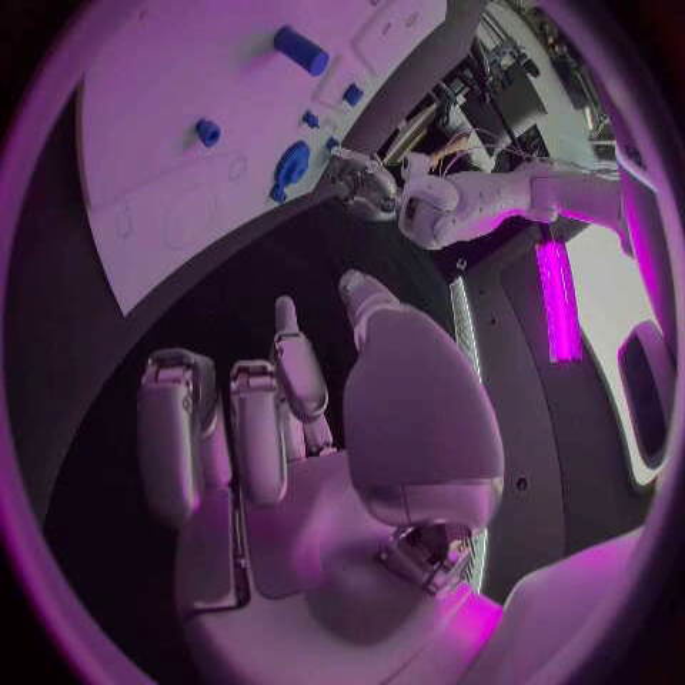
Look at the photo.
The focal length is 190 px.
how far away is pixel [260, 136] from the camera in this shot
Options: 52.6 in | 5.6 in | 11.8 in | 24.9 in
5.6 in
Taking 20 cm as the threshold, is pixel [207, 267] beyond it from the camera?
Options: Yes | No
Yes
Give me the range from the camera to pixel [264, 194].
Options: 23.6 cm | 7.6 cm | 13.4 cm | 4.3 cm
23.6 cm
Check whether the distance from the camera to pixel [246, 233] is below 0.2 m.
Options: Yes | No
No
